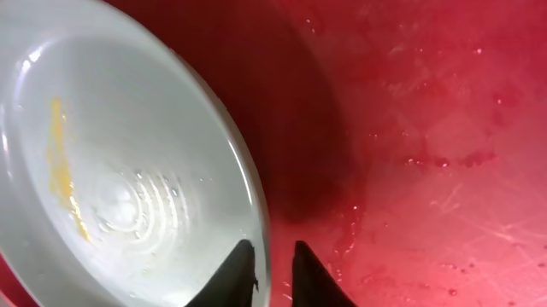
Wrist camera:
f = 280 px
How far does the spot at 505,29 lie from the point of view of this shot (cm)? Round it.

It's about 7 centimetres away.

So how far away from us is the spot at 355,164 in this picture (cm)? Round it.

10 centimetres or so.

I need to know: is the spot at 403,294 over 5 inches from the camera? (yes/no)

No.

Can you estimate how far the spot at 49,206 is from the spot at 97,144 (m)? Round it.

That's roughly 0.07 metres.

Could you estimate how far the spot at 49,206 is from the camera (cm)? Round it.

The depth is 16 centimetres.

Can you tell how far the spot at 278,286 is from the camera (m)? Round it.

Its depth is about 0.12 metres.

